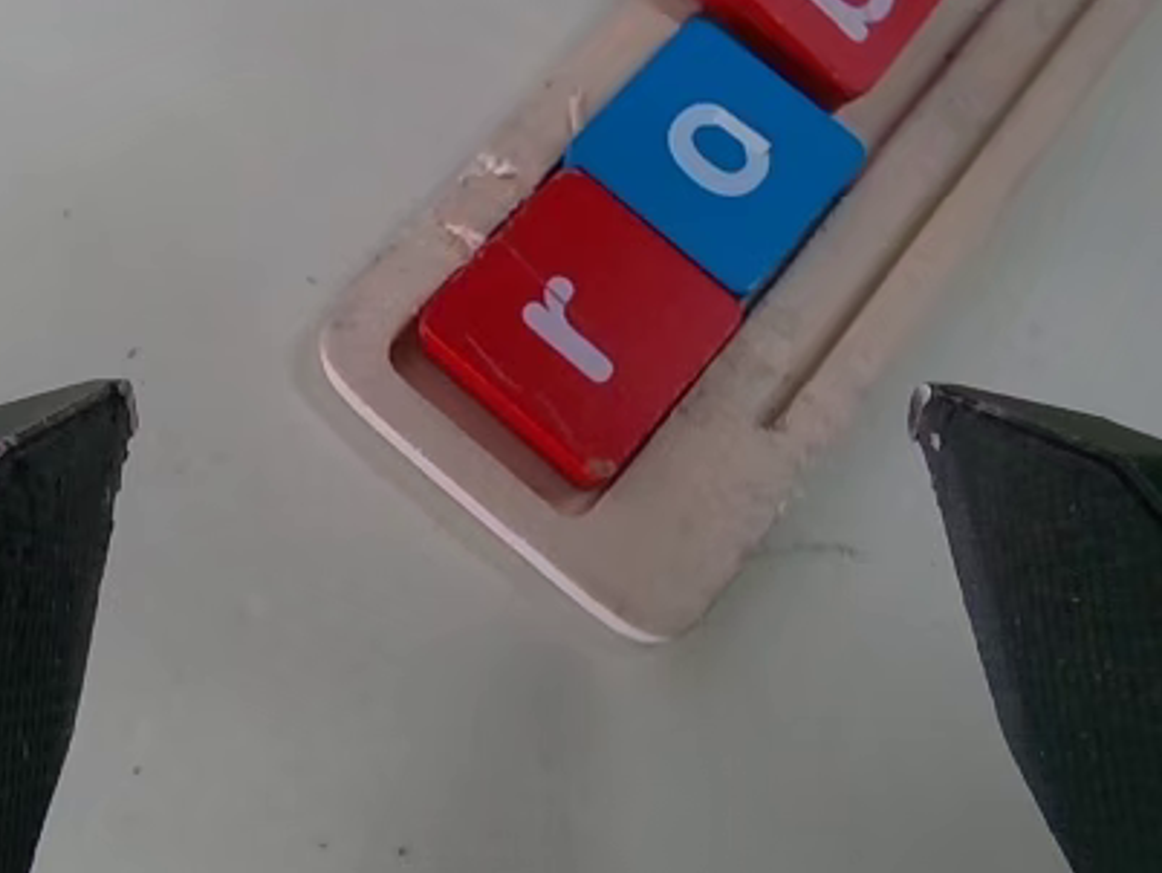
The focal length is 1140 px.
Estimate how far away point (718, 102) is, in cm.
15.6
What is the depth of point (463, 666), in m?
0.136
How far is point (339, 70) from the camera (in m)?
0.160
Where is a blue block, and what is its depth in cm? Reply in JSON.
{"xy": [715, 148], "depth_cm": 15.4}
